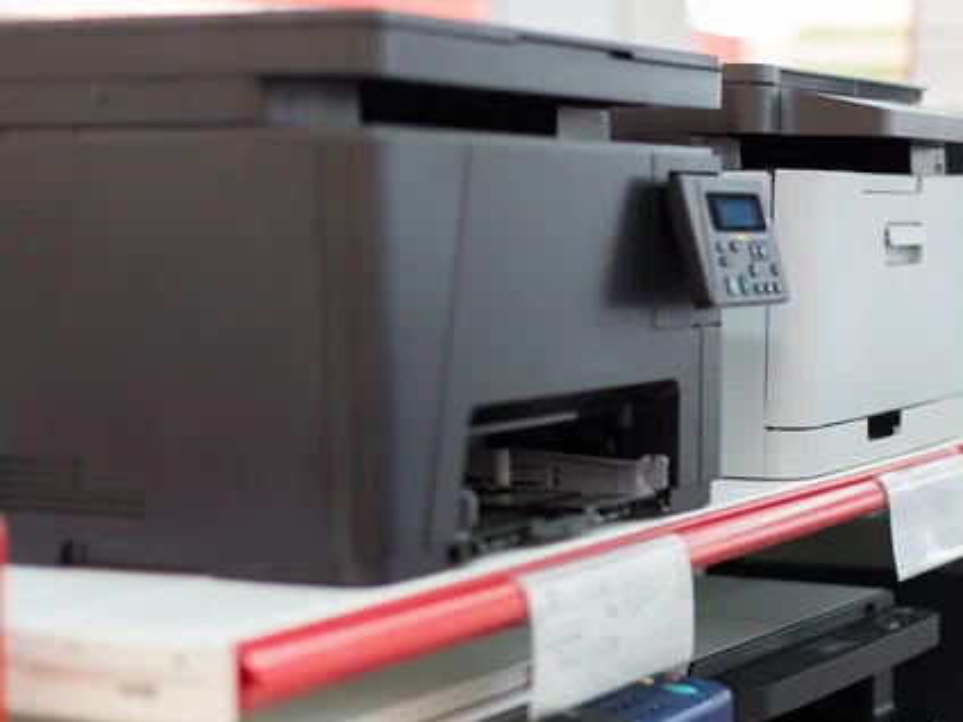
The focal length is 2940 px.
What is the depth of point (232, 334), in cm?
178.7
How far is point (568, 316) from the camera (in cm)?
196.2
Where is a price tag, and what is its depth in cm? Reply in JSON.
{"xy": [607, 623], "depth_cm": 189.4}
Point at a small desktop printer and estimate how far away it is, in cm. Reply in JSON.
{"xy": [839, 269], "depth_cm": 240.7}
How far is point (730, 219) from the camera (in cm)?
211.1
